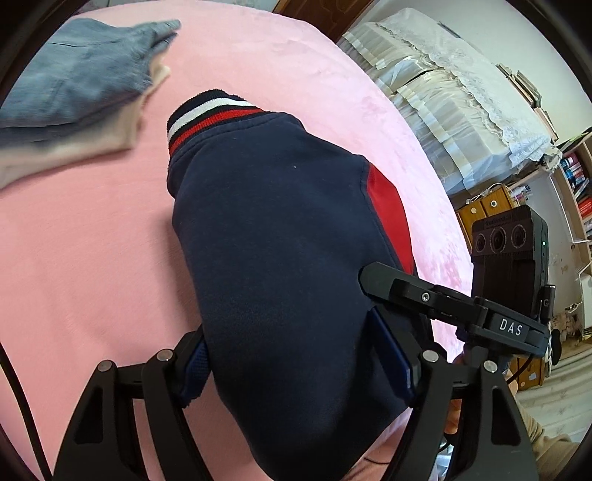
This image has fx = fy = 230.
the spot at pixel (256, 174) z-depth:
116 mm
shallower of the jacket at (281, 237) and the spot at pixel (398, 183):
the jacket at (281, 237)
the spot at pixel (420, 150)/the spot at pixel (166, 261) closer to camera:
the spot at pixel (166, 261)
